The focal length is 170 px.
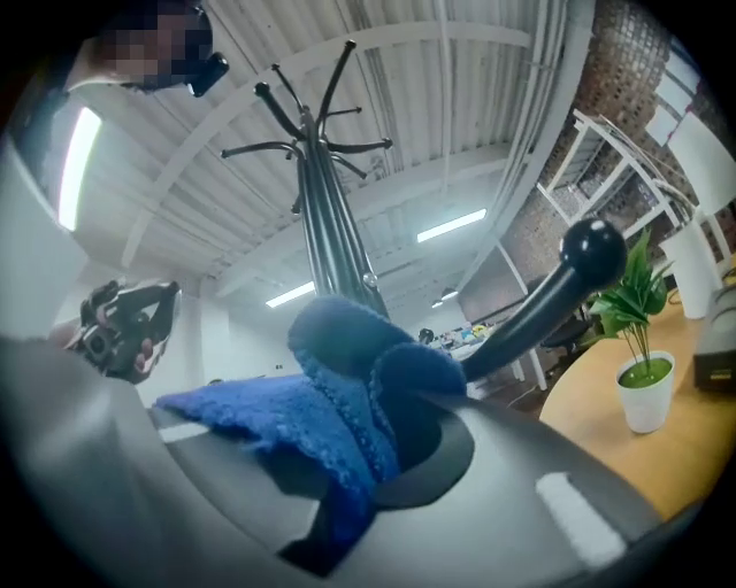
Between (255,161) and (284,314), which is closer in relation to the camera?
(255,161)

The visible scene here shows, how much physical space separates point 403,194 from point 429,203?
3.340 feet

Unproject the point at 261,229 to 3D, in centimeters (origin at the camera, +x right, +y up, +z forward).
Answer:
(-158.1, 87.5, 217.5)

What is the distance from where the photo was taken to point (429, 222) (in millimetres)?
3220

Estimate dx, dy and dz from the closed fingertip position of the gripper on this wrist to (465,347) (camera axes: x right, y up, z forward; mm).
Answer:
(1120, -635, 1767)

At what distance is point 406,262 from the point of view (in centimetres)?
379.3

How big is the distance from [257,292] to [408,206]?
3.627 m

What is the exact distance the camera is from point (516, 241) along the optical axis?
2841 mm

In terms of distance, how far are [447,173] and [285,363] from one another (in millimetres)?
5079

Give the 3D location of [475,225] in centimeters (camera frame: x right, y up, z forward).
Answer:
(229.8, 143.0, 339.5)

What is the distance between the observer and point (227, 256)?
2343 millimetres

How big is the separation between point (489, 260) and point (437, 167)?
10.953ft

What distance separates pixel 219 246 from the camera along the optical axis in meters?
2.090

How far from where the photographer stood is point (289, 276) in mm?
3486

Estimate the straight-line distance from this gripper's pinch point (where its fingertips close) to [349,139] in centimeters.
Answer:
214.0

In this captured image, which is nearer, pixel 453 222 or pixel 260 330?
pixel 453 222

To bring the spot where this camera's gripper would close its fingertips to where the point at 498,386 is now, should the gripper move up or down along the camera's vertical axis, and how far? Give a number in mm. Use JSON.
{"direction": "down", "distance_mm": 1316}

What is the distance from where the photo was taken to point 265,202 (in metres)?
1.830

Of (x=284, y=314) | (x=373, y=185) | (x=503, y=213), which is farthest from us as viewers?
(x=284, y=314)

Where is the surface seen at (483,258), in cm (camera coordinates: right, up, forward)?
(309.0, 86.0, 429.4)

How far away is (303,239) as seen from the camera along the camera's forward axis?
2208mm

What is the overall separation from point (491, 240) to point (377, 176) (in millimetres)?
3233

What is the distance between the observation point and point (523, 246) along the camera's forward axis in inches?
105.83

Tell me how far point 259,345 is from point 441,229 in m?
4.301

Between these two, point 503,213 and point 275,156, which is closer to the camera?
point 275,156

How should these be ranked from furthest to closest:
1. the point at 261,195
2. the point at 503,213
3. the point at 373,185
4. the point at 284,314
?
1. the point at 284,314
2. the point at 503,213
3. the point at 373,185
4. the point at 261,195

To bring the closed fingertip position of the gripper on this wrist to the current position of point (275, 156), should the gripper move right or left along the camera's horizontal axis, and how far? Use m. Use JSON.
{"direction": "left", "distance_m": 0.980}
